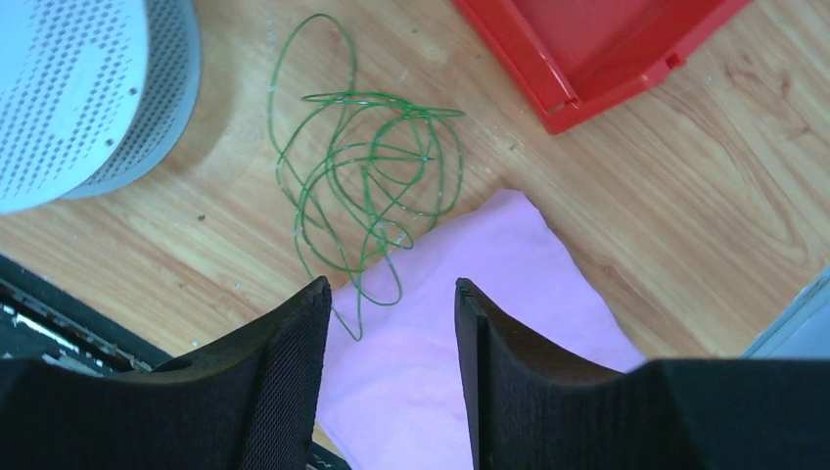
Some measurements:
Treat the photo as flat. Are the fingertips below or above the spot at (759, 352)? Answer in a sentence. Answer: The fingertips appear above the spot at (759, 352) in the photo.
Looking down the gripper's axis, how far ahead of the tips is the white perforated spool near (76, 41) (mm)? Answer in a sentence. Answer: For the fingertips to be even with the white perforated spool near (76, 41), the arm must advance 125 millimetres.
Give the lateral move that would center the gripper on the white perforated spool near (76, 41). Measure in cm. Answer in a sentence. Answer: I need to move sideways to line up with the white perforated spool near (76, 41), and the move is 16.1 centimetres to the left.
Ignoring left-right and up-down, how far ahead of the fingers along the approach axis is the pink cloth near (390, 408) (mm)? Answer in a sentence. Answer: In the pointing direction, the distance still to close between the jaws and the pink cloth near (390, 408) is 21 millimetres.
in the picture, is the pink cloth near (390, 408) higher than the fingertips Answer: No.
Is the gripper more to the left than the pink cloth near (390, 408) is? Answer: No
